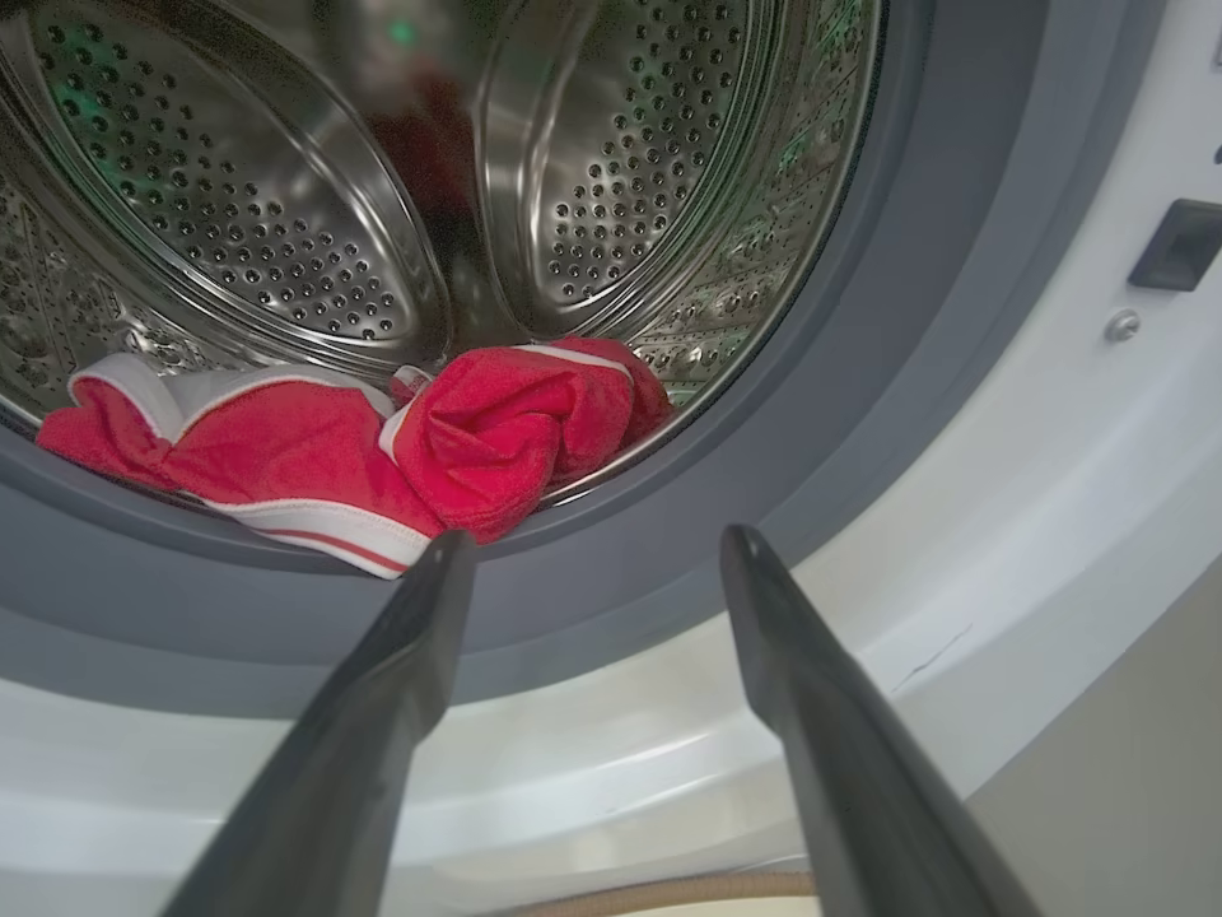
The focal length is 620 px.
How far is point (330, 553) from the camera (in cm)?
23.4
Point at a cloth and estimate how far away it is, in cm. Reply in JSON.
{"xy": [349, 473], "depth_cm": 23.2}
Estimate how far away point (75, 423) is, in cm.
21.3
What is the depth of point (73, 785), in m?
0.209
